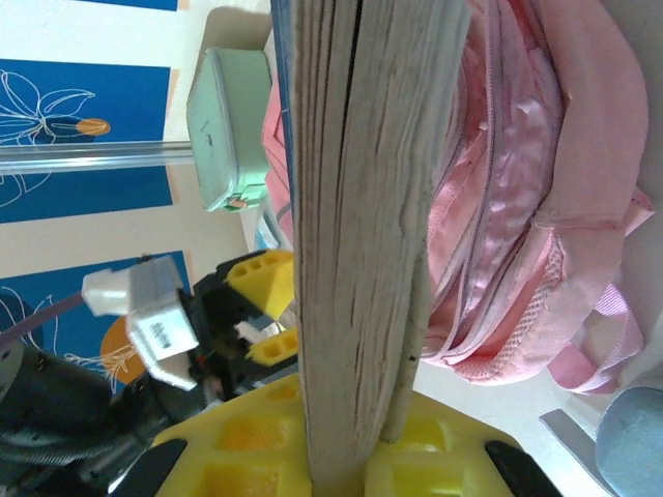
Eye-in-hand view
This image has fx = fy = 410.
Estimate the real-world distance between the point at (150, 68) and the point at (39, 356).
Roughly 23 in.
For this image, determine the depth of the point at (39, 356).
It's about 9 in away.
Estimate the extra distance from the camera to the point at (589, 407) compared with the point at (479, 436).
Close to 8 in.
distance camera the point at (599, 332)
It's about 10 in away.
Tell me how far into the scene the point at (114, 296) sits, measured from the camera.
9 in.
